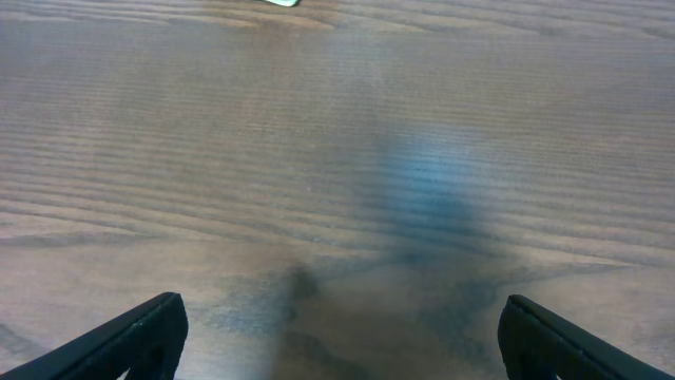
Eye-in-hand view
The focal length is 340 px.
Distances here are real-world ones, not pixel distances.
Let me check the distance from the spot at (637, 232) to the spot at (239, 179). Tell me briefly.
=> Around 22.5 cm, point to point.
What's the depth to the spot at (411, 307)? Answer in a sentence.
=> I'd estimate 16.9 cm.
How far from the spot at (563, 258) is the spot at (456, 133)? Tell me briefly.
=> About 9.3 cm.
In terms of depth, which comes first from the camera: the spot at (239, 179) or the spot at (238, 327)? Answer in a sentence.
=> The spot at (238, 327) is closest.
please estimate depth for the spot at (563, 258)
Answer in a sentence.
=> It's about 17.9 cm away.
